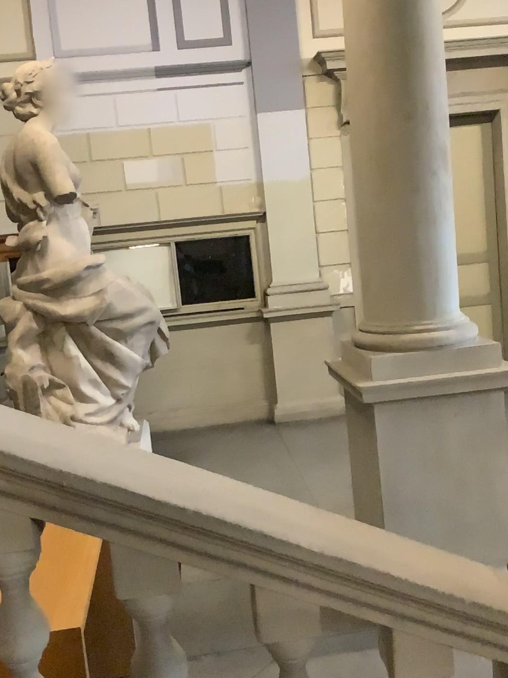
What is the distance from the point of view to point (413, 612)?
60.8 inches

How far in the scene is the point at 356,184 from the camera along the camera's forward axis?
4016 mm

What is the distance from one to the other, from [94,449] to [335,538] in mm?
516

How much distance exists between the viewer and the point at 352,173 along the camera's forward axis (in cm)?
401

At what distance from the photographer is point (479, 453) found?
13.5 ft

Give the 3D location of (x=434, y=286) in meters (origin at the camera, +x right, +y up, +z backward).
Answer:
(0.97, 0.28, -4.05)

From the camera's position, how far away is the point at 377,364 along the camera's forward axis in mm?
3965

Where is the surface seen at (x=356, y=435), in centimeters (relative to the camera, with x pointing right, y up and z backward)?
(55, -51, -402)

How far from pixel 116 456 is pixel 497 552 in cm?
327

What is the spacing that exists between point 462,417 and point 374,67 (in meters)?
1.92

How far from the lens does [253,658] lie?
385 cm

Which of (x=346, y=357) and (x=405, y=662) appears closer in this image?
(x=405, y=662)

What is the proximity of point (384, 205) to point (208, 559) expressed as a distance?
2890mm

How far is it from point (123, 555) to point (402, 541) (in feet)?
1.94

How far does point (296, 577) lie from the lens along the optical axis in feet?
4.94

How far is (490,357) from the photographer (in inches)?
160

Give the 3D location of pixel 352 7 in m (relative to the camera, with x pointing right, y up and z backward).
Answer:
(0.52, 1.73, -3.86)

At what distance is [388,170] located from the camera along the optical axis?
157 inches

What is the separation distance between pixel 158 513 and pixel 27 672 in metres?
0.44
